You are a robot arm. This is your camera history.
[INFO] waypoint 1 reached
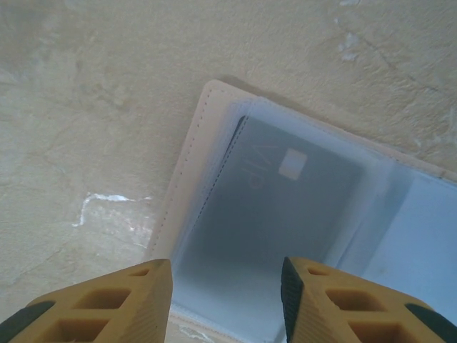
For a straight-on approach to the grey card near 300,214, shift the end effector 2.9 cm to the right and 0.4 cm up.
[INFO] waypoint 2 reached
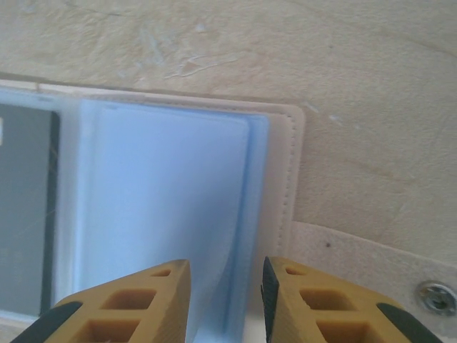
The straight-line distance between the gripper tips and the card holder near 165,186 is 3.8 cm.
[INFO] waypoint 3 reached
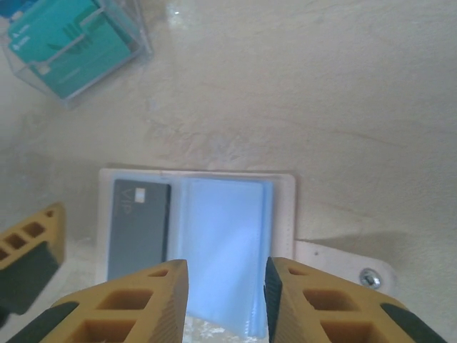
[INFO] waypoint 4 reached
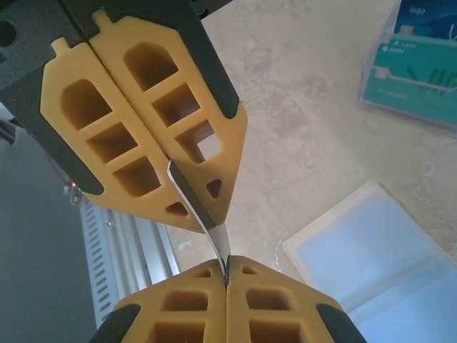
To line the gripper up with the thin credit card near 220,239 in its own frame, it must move 1.3 cm up.
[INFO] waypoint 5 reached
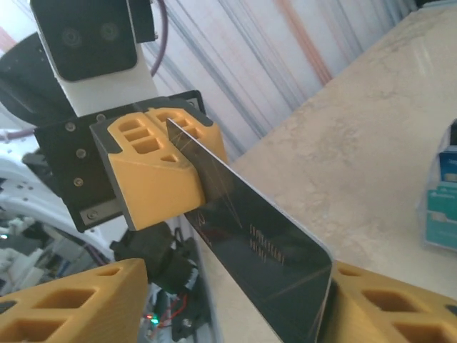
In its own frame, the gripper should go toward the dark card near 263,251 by 1.0 cm to the right and 1.7 cm up.
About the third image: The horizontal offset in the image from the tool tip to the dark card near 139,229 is 7.0 cm to the left.
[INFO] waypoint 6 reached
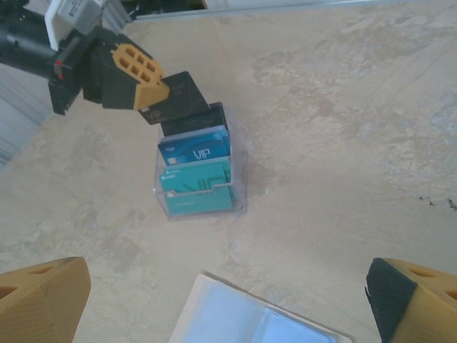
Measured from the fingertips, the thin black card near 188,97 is 24.7 cm away.
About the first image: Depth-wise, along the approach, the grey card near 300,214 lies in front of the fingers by 2.7 cm.
